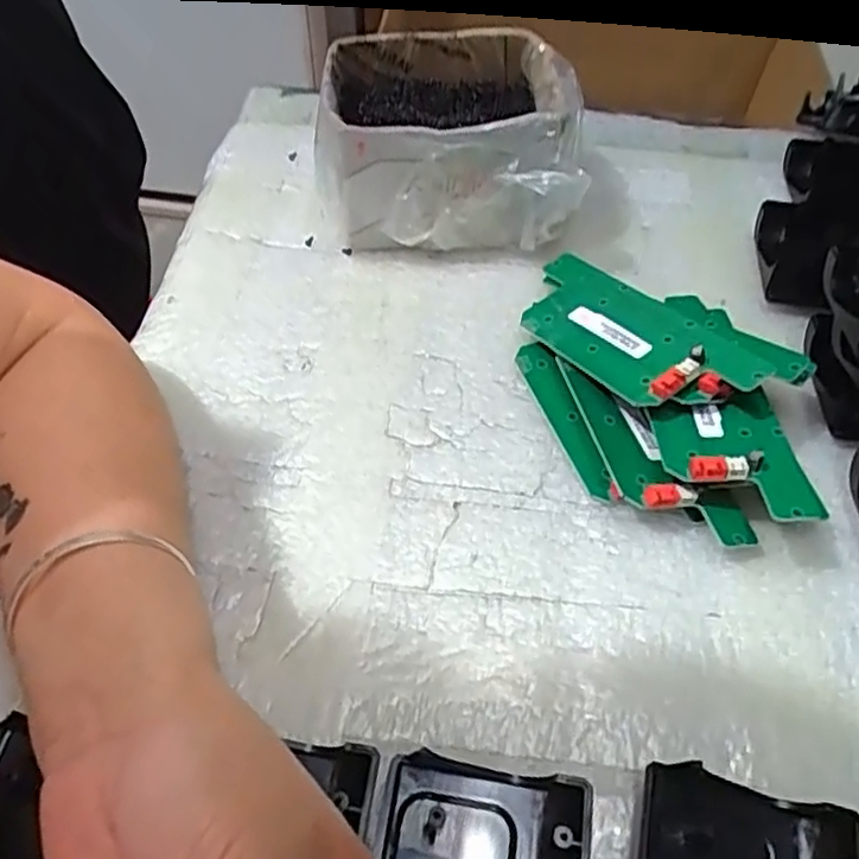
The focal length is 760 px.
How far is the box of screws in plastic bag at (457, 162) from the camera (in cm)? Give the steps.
Opposite edges: (314, 136), (581, 136)
Actual size ≈ 14.6 cm
Size in the image = 581 − 314 = 267 px
Depth = focal length × actual size / size in the image = 760 × 14.6 / 267 = 41.6 cm
